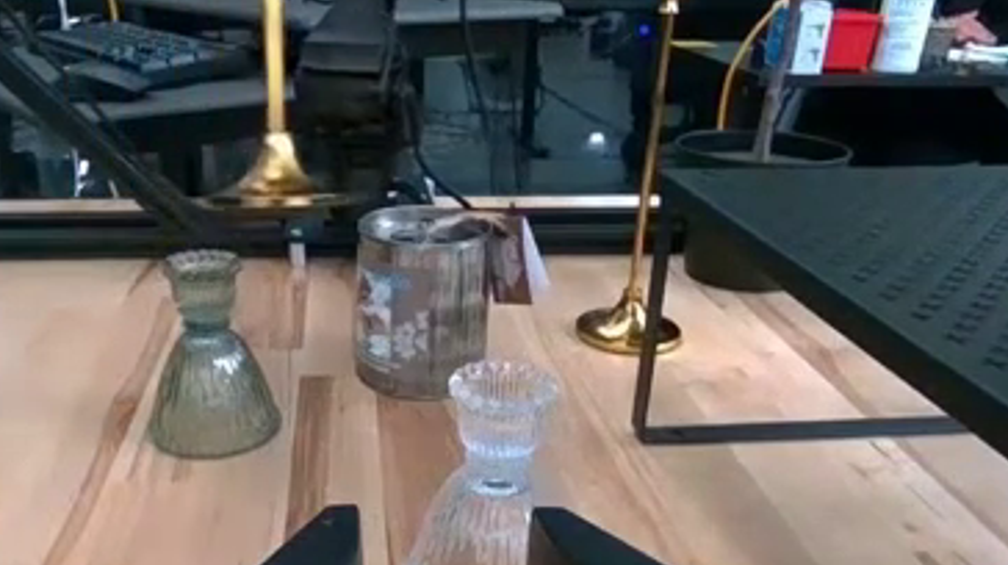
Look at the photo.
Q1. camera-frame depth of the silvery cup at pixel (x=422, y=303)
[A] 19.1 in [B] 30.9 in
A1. A

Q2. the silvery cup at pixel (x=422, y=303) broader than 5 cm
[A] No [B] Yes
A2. B

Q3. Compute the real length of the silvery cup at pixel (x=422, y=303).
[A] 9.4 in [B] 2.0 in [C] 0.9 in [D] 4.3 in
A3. D

